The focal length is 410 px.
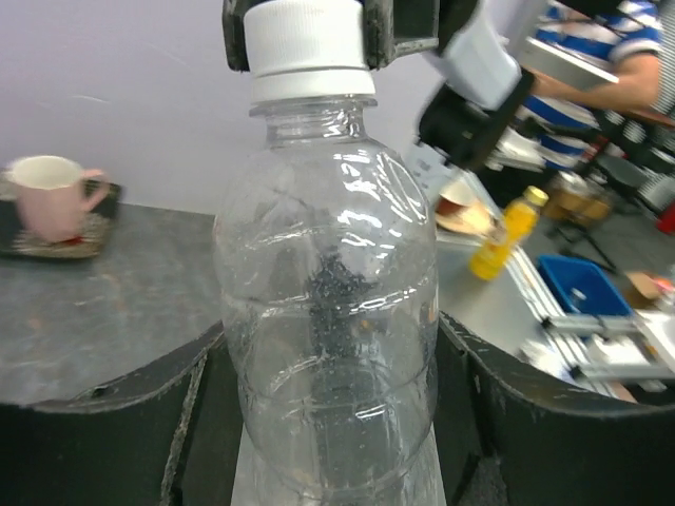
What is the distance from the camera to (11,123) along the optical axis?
2.184ft

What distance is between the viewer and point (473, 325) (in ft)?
2.58

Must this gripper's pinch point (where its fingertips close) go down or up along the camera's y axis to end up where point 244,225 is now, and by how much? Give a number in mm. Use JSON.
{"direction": "up", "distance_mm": 25}

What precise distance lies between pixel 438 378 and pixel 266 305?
51 millimetres

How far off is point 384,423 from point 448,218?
0.94 m

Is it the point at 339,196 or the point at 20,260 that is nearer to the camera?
the point at 339,196

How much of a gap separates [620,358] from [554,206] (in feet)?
7.51

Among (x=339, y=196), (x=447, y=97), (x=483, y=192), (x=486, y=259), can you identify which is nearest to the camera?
(x=339, y=196)

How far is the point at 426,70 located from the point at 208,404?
2.489 feet

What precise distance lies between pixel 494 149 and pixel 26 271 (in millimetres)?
665

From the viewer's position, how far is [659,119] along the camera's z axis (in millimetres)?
2833

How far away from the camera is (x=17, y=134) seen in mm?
678

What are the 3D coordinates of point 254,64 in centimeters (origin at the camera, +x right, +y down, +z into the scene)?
(-2.1, -4.4, 9.5)

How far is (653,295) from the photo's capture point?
220.2cm

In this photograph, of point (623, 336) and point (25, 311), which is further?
point (623, 336)

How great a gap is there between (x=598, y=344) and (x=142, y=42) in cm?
99.7

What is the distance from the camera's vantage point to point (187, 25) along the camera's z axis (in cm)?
61.4

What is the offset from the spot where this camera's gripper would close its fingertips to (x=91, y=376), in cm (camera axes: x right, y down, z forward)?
(-31.7, 13.6, 36.6)

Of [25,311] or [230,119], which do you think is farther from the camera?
[230,119]

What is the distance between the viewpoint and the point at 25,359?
0.51 m

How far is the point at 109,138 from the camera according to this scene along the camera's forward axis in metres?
0.71

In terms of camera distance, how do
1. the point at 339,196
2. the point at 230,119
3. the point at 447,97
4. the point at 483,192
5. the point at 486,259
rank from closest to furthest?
the point at 339,196 < the point at 447,97 < the point at 230,119 < the point at 486,259 < the point at 483,192

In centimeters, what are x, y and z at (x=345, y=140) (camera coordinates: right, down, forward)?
(0.0, -2.7, 9.8)

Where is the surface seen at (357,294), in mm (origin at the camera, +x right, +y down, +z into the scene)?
(3, 9, 90)

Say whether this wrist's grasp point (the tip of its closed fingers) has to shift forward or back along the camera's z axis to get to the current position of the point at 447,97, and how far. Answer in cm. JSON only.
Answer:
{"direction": "forward", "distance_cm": 34.5}

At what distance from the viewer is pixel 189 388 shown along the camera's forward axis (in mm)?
74

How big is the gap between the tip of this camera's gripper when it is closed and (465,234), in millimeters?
907
